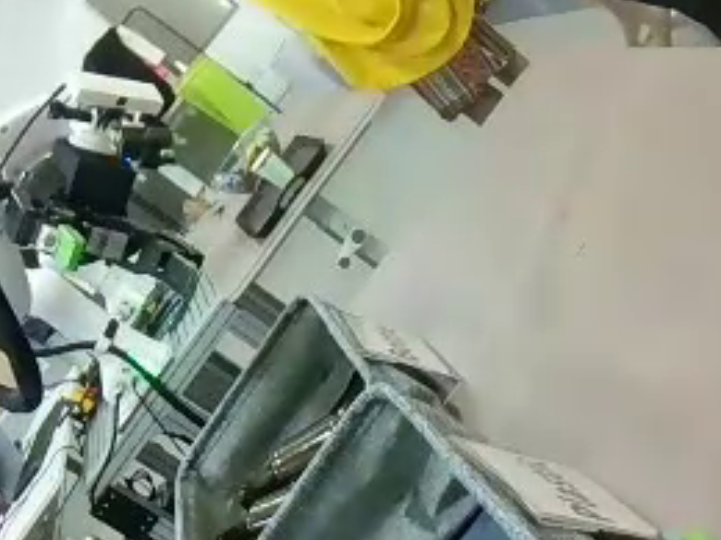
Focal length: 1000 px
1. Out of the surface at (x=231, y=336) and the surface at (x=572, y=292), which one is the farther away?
The surface at (x=231, y=336).
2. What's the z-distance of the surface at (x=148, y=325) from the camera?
2.40 m.
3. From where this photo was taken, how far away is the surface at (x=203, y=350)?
2.24 m.
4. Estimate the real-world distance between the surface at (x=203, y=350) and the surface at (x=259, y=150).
0.65 m.
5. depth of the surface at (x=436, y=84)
2.45 m.
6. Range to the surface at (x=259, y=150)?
2.65 m.
